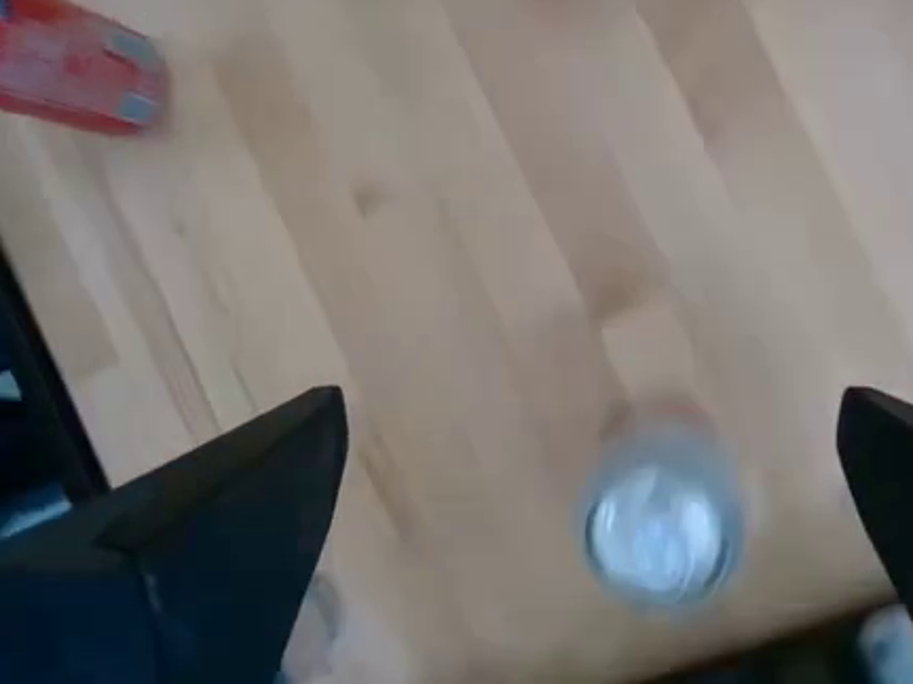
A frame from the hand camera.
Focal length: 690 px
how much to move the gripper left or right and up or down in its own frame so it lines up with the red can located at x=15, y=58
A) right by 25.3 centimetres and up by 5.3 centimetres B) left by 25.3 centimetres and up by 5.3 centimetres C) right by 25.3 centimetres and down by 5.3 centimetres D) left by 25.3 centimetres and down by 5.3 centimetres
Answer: B
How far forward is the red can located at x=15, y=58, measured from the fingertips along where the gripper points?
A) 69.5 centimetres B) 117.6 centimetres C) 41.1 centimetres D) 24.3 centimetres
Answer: D
